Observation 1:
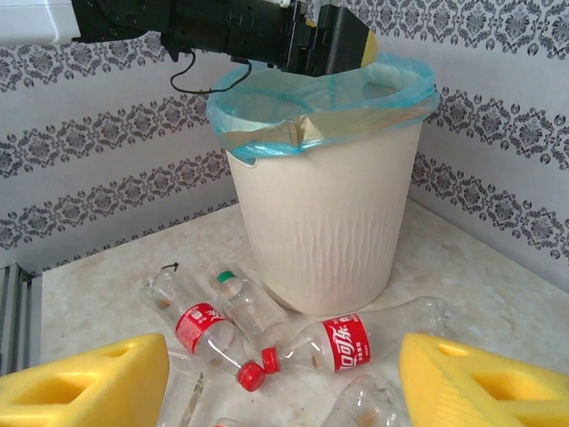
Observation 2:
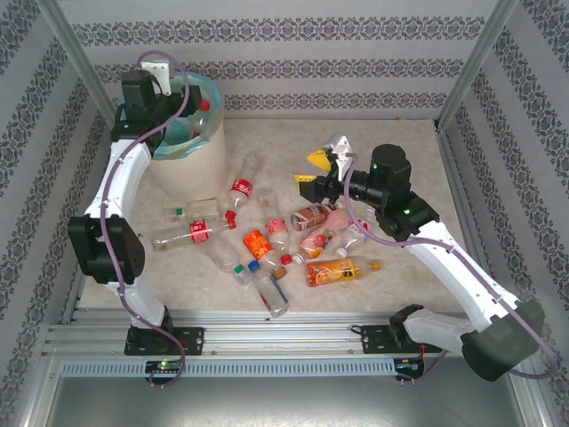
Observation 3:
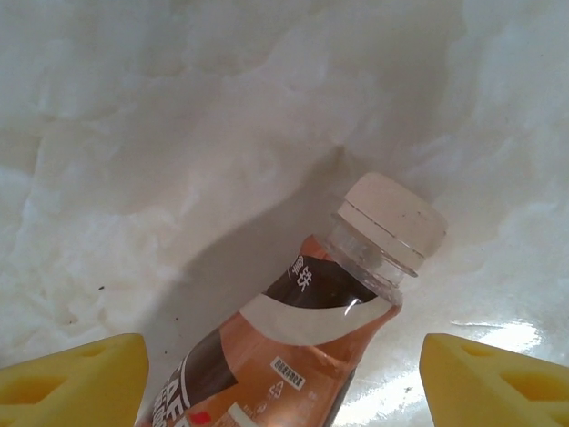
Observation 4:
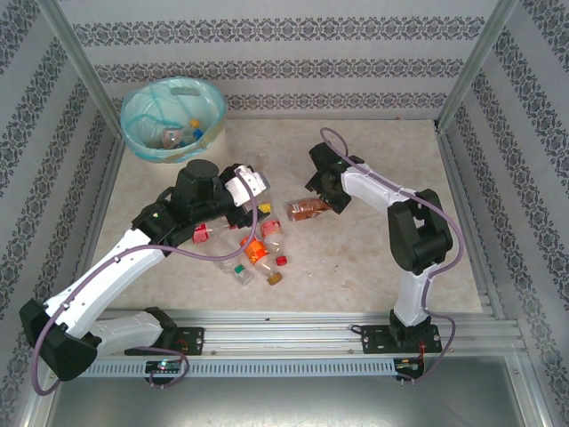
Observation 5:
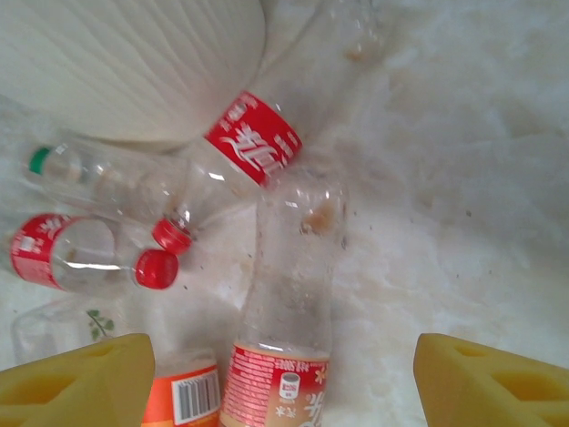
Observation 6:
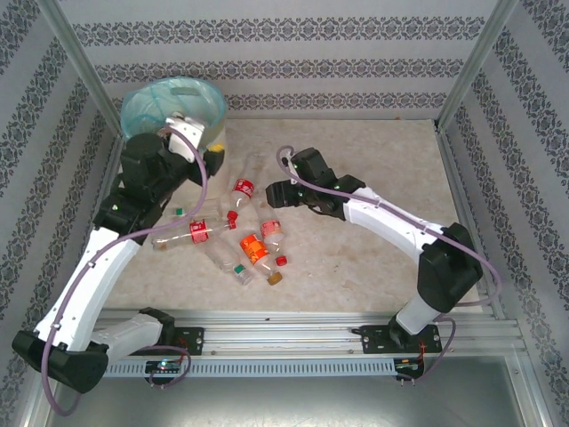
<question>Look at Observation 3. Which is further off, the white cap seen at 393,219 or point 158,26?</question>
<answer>Of the white cap seen at 393,219 and point 158,26, the more remote from the camera is point 158,26.</answer>
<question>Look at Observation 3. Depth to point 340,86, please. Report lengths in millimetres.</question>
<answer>Measured from the camera, point 340,86 is 127mm away.</answer>
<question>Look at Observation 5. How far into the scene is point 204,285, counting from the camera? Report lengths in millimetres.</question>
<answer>Point 204,285 sits 288mm from the camera.</answer>
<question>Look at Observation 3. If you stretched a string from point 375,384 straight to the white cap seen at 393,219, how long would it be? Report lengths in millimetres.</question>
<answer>Measured point to point, point 375,384 and the white cap seen at 393,219 are 81mm apart.</answer>
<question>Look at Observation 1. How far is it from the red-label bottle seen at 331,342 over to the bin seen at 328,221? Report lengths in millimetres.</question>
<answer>The real-world distance between the red-label bottle seen at 331,342 and the bin seen at 328,221 is approximately 146mm.</answer>
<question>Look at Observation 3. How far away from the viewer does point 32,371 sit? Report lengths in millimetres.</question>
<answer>Looking through the camera, point 32,371 is about 70mm away.</answer>
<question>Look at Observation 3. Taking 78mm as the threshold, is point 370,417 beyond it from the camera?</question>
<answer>Yes.</answer>
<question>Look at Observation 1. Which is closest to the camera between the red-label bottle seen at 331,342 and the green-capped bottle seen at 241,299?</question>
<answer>Between the red-label bottle seen at 331,342 and the green-capped bottle seen at 241,299, the lens is nearest to the red-label bottle.</answer>
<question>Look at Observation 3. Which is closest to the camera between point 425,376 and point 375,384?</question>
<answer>Between point 375,384 and point 425,376, the nearer to the camera turns out to be point 425,376.</answer>
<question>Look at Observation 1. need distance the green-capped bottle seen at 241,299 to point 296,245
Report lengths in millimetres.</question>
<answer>Point 296,245 lies at a distance from the green-capped bottle seen at 241,299 of about 136mm.</answer>
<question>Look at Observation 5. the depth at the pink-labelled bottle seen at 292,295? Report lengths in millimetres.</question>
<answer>The image puts the pink-labelled bottle seen at 292,295 at a depth of 265mm.</answer>
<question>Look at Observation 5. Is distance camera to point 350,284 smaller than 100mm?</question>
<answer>No.</answer>
